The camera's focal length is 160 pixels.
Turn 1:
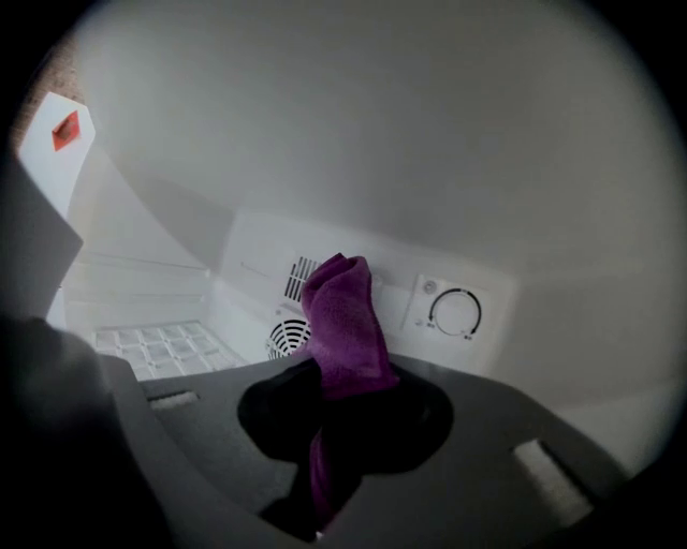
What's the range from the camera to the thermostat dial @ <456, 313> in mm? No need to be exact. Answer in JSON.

{"result_mm": 118}

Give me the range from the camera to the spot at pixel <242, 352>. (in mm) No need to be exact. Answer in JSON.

{"result_mm": 170}

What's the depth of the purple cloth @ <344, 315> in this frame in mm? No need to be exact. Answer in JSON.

{"result_mm": 93}

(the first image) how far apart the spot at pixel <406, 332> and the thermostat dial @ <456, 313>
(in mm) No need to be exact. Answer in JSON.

{"result_mm": 46}

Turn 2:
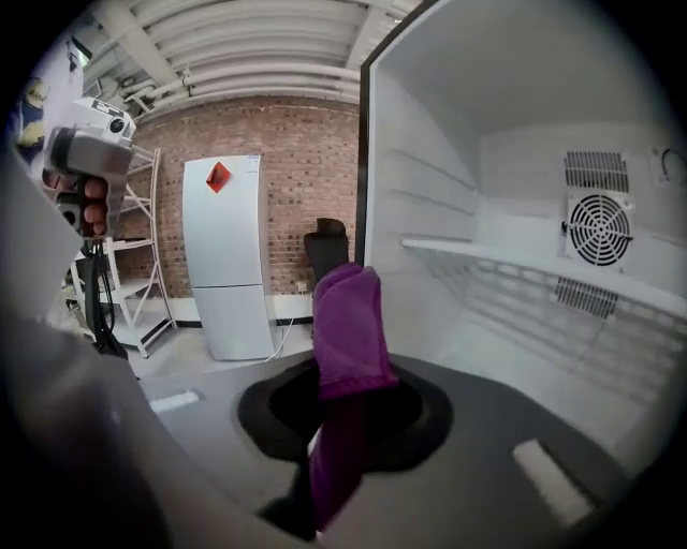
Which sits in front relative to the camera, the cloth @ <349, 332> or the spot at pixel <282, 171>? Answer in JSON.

{"result": "cloth @ <349, 332>"}

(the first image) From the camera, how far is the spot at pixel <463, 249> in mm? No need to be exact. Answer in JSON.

{"result_mm": 119}

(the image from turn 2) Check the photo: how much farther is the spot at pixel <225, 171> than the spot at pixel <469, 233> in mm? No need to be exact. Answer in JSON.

{"result_mm": 515}

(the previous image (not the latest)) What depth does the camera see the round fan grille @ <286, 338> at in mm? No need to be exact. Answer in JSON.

{"result_mm": 151}

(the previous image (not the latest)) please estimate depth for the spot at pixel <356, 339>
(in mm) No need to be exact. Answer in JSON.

{"result_mm": 84}

